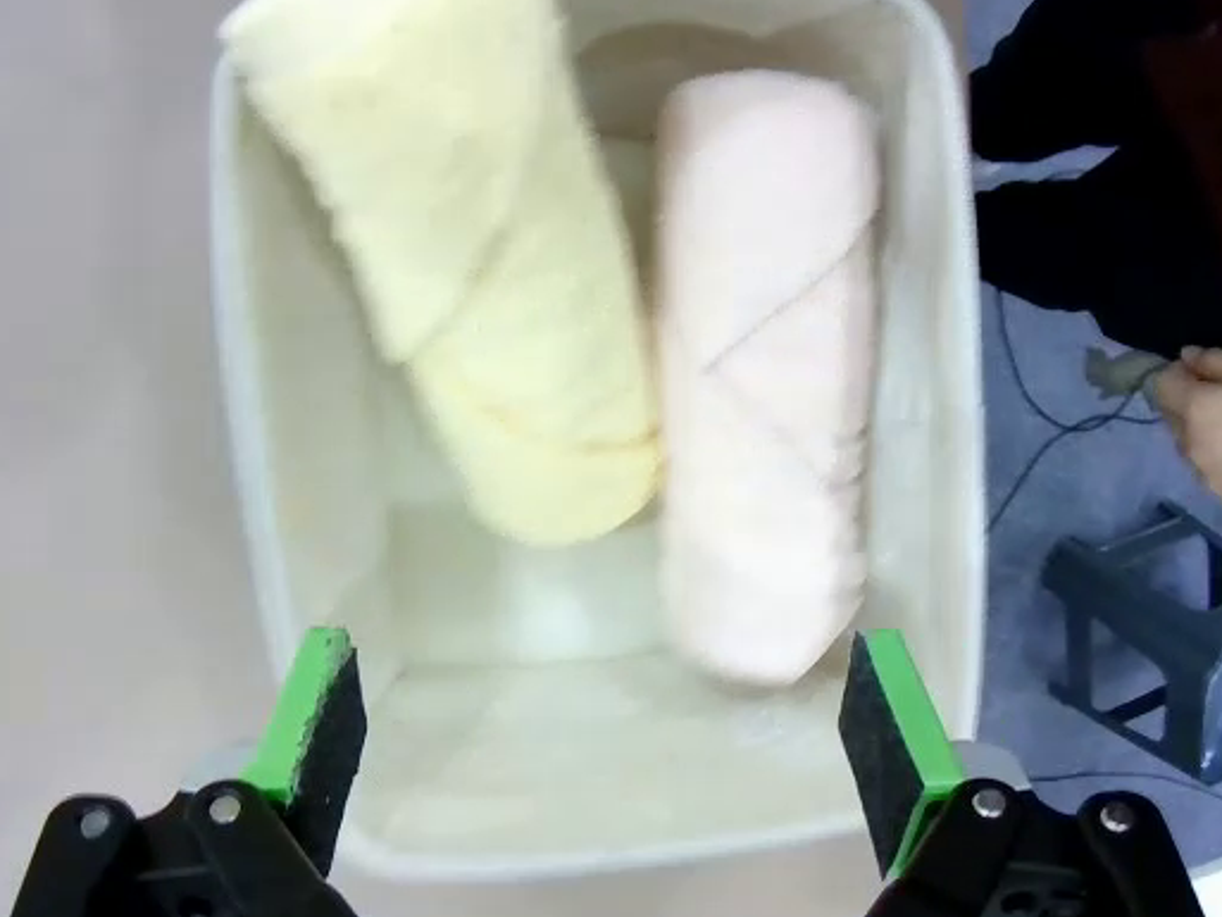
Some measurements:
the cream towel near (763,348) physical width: 73 mm
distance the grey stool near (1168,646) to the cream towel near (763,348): 1185 mm
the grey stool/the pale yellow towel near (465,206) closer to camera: the pale yellow towel
